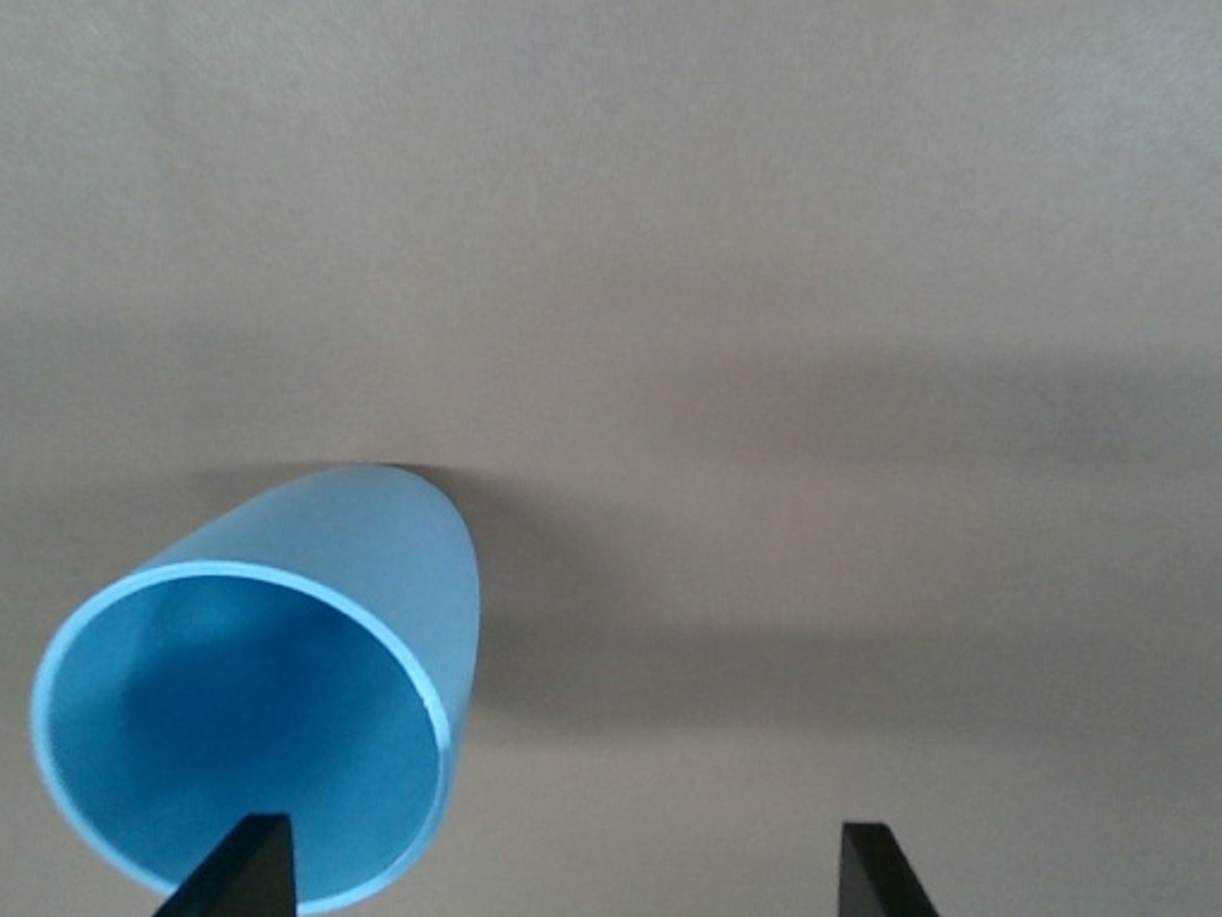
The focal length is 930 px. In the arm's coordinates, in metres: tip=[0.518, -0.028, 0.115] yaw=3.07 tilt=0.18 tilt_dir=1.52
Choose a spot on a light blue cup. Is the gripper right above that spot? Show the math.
Light blue cup: at (280, 665)
Going straight down, the gripper lands at: (594, 588)
Offset right in the picture ≈ -0.084 m
Offset up in the picture ≈ -0.010 m
Picture right, in the arm's axes = (cos(yaw), sin(yaw)) = (cos(3.07), sin(3.07)) = (-0.997, 0.072)
Picture up, in the arm's axes = (-sin(yaw), cos(yaw)) = (-0.072, -0.997)
Move = offset right · picture right + offset up · picture up = -0.084 · (-0.997, 0.072) + (-0.010) · (-0.072, -0.997) = (0.084, 0.004) m
New position = tip + move = (0.518, -0.028) + (0.084, 0.004) = (0.602, -0.024) m
Length of the move = √(0.084² + 0.004²) = 0.084 m
Lined up (within 0.02 m)? 0.084 ≥ 0.02, so no
